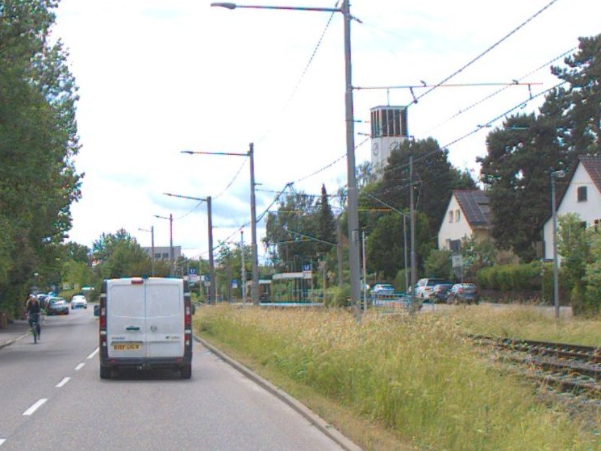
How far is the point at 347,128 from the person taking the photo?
3580 cm

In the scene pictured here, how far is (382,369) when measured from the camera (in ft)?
54.9

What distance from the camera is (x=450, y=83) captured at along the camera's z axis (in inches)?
1432

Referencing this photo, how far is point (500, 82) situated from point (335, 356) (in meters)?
19.1

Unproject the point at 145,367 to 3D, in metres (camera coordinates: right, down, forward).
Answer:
(-2.94, 2.56, 24.50)

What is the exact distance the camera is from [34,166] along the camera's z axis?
4010cm

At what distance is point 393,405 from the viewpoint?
14.8 meters

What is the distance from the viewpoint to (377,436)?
1354 centimetres

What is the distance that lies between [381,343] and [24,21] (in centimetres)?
2600

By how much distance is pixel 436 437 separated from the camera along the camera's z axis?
12856 mm

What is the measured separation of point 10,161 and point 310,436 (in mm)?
28058

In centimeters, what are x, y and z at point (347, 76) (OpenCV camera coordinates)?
(125, -385, 3597)

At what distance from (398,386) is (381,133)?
21.6m

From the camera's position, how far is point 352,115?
36.0m

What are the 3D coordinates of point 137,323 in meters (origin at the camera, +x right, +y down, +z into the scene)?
(-3.11, 1.77, 24.61)

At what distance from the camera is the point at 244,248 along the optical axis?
78316 millimetres
